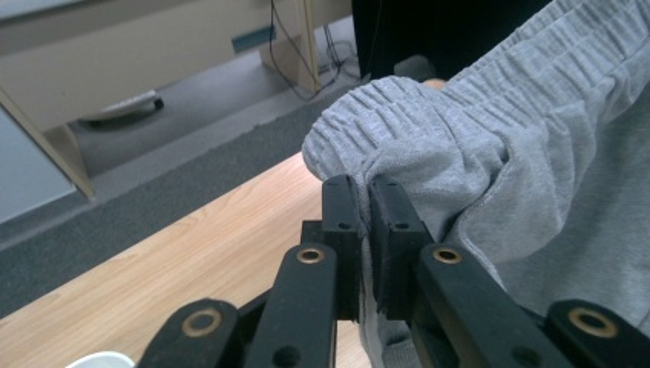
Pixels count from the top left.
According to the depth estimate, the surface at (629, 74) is 0.2 meters from the camera.
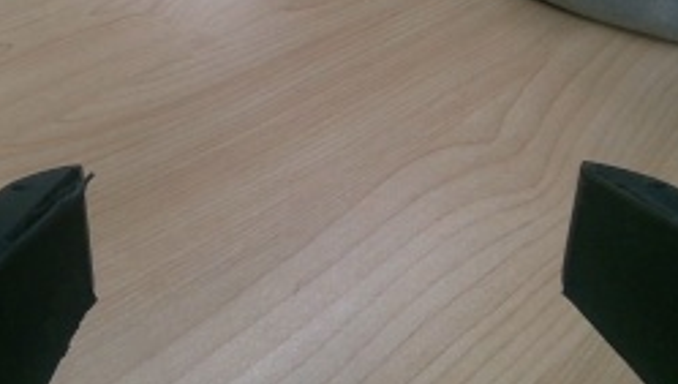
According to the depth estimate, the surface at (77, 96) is 0.2 meters from the camera.
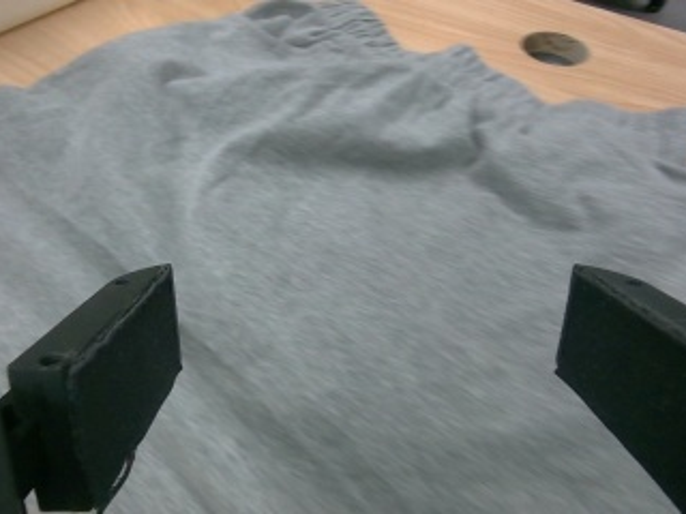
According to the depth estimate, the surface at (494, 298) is 0.2 meters from the camera.
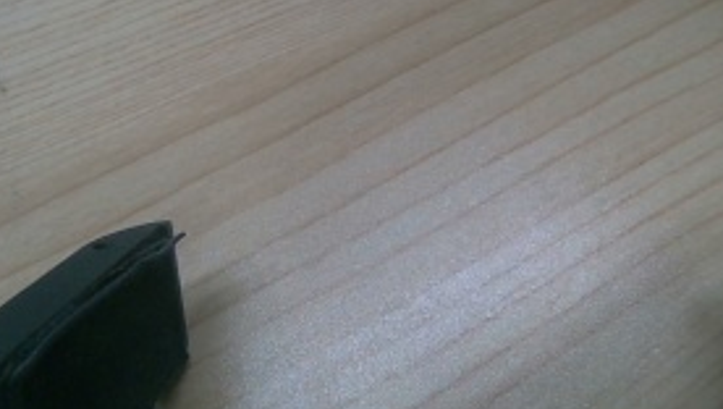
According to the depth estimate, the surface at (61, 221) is 0.1 meters from the camera.
